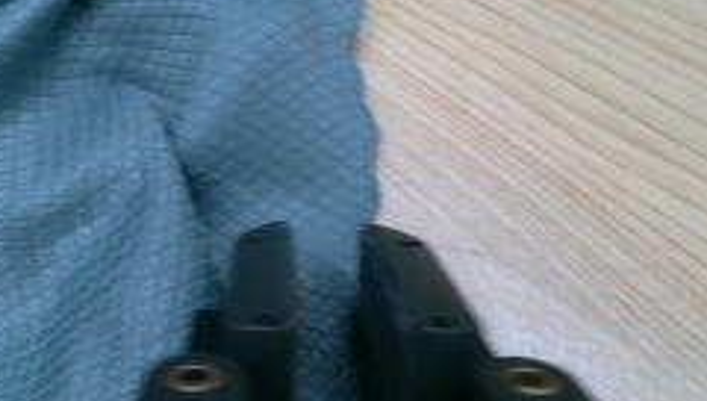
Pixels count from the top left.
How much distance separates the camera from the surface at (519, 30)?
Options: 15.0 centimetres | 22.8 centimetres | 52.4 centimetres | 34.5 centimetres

15.0 centimetres

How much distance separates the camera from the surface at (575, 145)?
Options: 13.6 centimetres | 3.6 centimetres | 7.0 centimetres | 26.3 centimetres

13.6 centimetres

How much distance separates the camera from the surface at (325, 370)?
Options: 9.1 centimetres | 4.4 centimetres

9.1 centimetres

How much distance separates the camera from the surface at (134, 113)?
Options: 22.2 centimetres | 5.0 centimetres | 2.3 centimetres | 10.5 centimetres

10.5 centimetres

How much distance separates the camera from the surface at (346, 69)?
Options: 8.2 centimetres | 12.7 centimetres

12.7 centimetres

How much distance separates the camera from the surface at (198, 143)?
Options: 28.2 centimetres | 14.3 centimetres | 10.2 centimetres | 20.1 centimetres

10.2 centimetres

